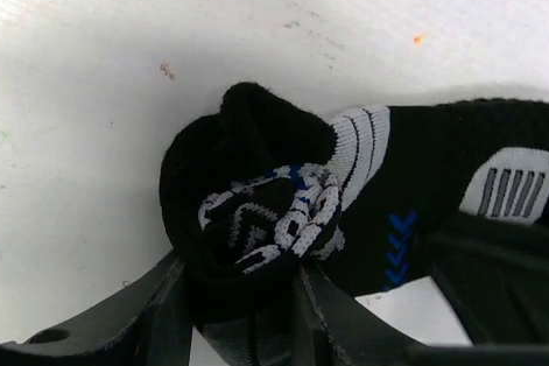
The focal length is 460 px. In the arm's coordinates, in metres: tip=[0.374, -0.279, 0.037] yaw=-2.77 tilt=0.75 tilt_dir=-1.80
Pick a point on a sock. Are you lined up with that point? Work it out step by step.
Sock: at (269, 185)
Going straight down, the gripper lands at: (243, 254)
Offset right in the image ≈ 0.004 m
Offset up in the image ≈ 0.024 m
Image right, in the arm's axes = (cos(yaw), sin(yaw)) = (cos(-2.77), sin(-2.77)) = (-0.932, -0.363)
Image up, in the arm's axes = (-sin(yaw), cos(yaw)) = (0.363, -0.932)
Move = offset right × image right + offset up × image up = 0.004 × (-0.932, -0.363) + 0.024 × (0.363, -0.932) = (0.005, -0.024) m
Goal = tip + move = (0.374, -0.279) + (0.005, -0.024) = (0.379, -0.303) m
Length of the move = √(0.005² + (-0.024)²) = 0.025 m
Lined up (within 0.02 m)? 0.025 ≥ 0.02, so no
